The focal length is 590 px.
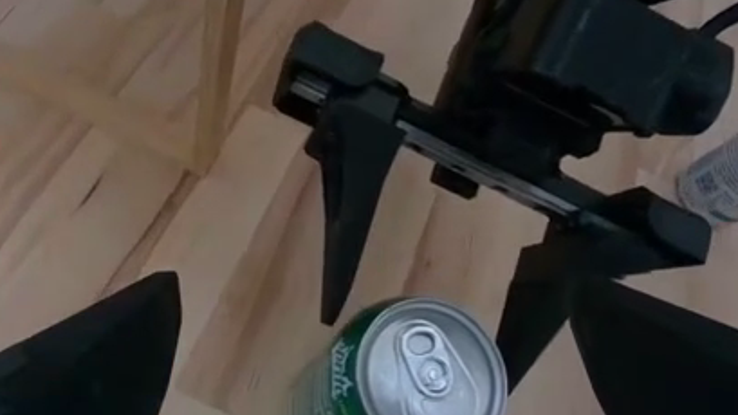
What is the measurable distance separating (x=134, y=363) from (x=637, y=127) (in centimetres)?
16.3

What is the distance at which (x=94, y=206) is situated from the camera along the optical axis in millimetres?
312

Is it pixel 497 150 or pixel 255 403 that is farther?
pixel 255 403

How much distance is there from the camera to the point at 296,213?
0.348 meters

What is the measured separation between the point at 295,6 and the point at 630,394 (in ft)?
1.252

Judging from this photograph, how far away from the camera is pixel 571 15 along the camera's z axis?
0.178 metres

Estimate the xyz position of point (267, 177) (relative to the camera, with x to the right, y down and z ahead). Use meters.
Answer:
(-0.062, -0.018, 0.352)

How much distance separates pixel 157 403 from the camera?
0.307 ft

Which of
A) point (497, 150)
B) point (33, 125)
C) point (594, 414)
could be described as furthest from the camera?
point (594, 414)

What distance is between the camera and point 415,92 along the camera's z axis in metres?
0.418

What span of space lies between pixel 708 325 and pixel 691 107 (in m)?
0.122

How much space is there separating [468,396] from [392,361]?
0.028 metres

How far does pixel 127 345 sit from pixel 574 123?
0.180 m

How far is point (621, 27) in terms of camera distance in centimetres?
17.7

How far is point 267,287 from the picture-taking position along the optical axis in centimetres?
32.2

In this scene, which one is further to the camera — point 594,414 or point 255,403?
point 594,414

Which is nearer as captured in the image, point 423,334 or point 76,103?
point 423,334

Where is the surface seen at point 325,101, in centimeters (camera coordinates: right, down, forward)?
(-1.6, -4.0, 21.9)

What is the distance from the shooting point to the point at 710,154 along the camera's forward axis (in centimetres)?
43.7

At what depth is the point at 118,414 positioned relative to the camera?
0.079 metres

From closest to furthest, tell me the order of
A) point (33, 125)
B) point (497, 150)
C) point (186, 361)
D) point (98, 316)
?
point (98, 316), point (497, 150), point (186, 361), point (33, 125)

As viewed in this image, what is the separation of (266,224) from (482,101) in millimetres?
163

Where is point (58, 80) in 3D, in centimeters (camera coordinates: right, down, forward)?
(-18.3, -7.5, 33.4)
